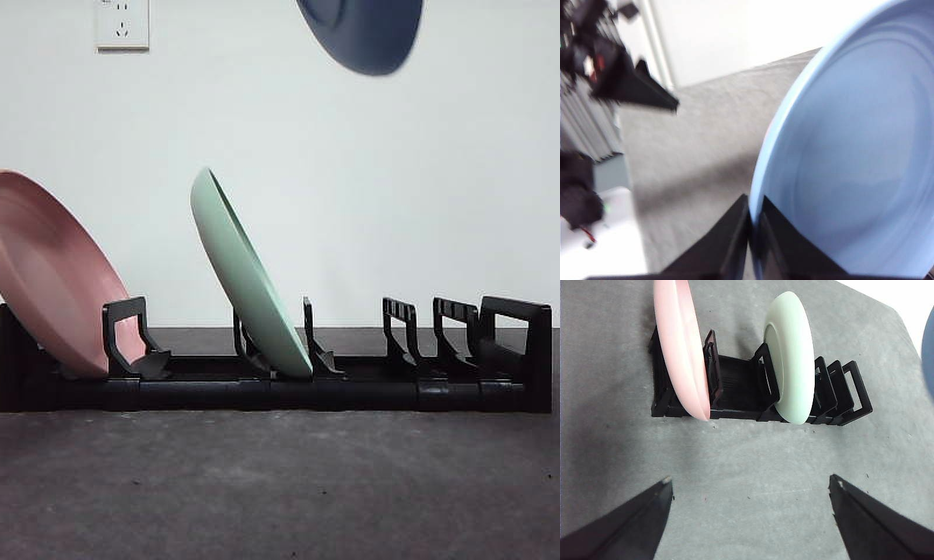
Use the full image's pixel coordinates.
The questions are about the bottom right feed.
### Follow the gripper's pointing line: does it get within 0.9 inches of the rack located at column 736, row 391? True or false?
false

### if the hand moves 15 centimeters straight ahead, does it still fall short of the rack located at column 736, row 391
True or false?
true

